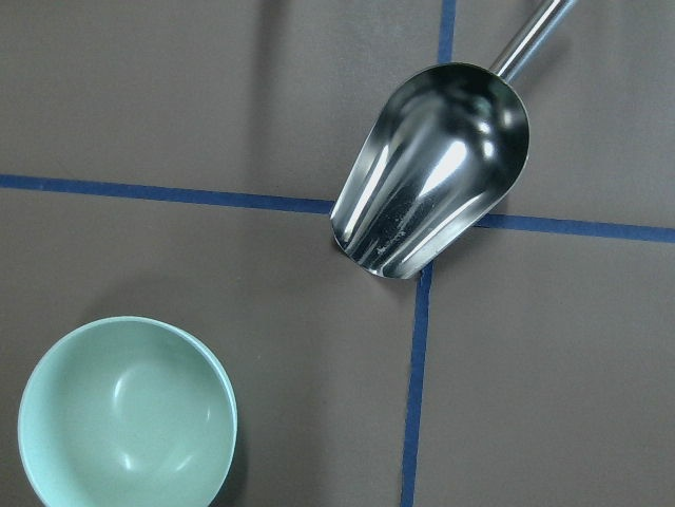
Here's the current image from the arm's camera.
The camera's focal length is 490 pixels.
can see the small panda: No.
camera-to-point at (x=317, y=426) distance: 346 millimeters.
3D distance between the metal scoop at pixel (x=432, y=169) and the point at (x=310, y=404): 184 millimeters.
